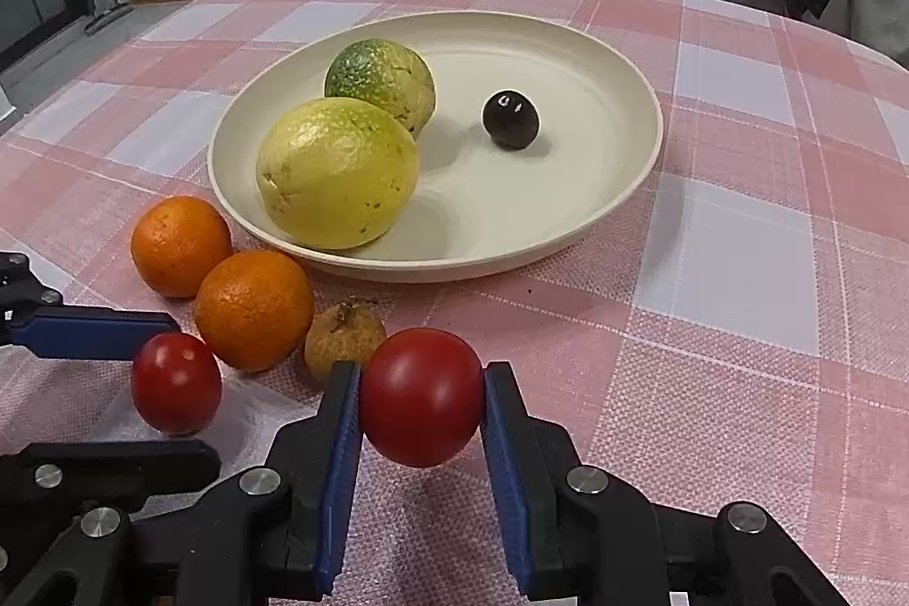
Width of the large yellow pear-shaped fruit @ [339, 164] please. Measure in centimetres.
~5.2 cm
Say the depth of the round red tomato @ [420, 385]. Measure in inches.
~4.1 in
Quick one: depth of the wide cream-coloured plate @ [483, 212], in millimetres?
~204 mm
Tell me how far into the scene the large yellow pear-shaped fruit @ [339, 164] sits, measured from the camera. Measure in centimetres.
~16.3 cm
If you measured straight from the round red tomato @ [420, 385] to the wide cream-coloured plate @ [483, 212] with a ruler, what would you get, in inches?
~4.4 in
